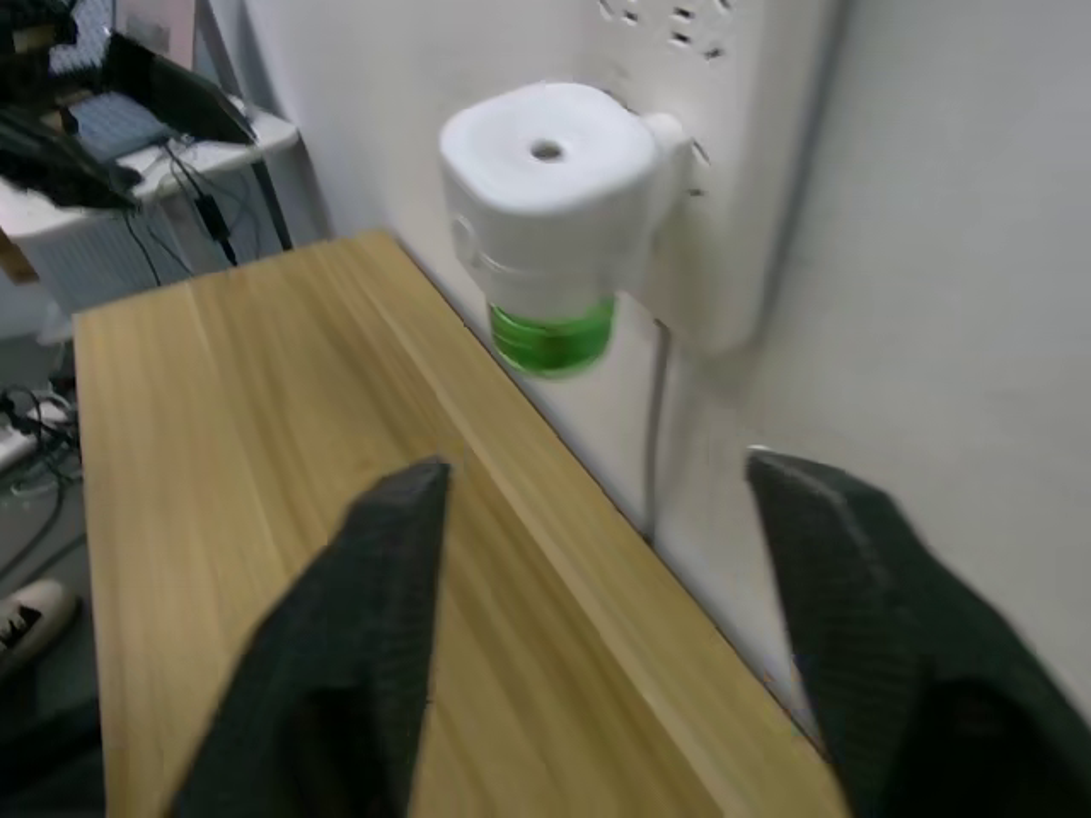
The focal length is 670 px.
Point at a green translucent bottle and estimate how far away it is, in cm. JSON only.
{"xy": [539, 348], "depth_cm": 21.4}
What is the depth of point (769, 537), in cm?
9.9
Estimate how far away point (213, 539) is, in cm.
39.3
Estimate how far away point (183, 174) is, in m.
0.858
